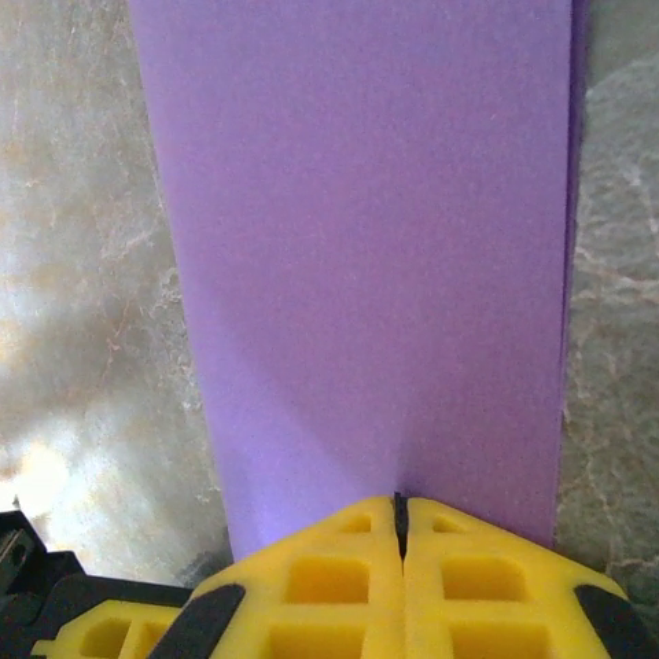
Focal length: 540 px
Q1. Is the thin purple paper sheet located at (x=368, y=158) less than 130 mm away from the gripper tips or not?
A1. yes

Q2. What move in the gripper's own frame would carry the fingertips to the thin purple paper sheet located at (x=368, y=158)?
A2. 7 mm left / 59 mm up / 16 mm forward

